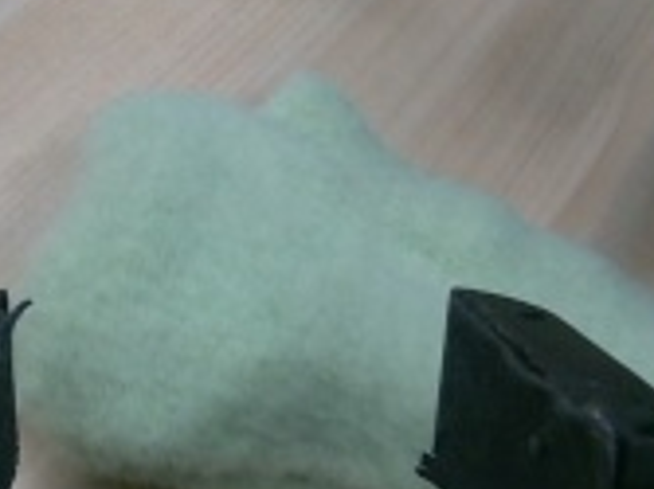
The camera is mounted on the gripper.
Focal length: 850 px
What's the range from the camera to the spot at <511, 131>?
About 20.0 cm.
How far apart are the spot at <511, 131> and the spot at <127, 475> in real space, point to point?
About 12.1 cm.
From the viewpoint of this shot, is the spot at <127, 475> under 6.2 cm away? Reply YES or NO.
NO.
